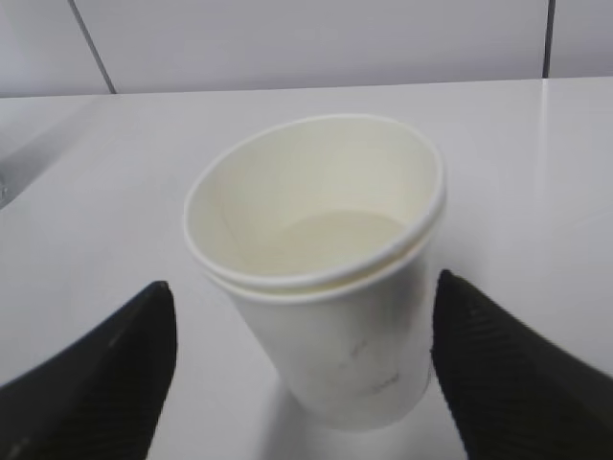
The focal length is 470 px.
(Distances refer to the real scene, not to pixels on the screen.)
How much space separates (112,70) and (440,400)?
458 mm

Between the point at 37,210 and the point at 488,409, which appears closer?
the point at 488,409

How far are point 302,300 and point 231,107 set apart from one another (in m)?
0.313

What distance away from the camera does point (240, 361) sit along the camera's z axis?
19.4cm

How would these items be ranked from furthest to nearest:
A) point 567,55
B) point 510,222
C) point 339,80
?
point 339,80 > point 567,55 > point 510,222

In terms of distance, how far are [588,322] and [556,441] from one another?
124 millimetres

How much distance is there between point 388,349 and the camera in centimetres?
13.5

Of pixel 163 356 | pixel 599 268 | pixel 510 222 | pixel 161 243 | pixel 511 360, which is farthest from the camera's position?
pixel 161 243

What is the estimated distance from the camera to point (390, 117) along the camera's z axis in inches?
12.79

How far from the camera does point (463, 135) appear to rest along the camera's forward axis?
288 mm

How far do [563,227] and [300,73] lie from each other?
0.854 ft

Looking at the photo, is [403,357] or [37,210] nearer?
[403,357]

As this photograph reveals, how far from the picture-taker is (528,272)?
19.7 cm

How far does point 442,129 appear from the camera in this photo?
29.8cm

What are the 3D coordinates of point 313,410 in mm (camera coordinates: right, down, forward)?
(2, 69, 163)

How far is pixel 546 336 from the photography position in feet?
0.569

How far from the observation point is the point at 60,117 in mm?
471

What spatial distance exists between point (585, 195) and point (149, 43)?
38.8cm

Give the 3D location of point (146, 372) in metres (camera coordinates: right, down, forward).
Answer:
(-0.032, 0.032, 0.095)

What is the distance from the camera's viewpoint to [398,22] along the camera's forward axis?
0.346 m

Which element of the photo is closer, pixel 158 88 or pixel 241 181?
pixel 241 181

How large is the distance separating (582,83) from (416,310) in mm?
244

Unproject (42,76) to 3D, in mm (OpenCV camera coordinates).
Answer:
(-300, -154, 535)
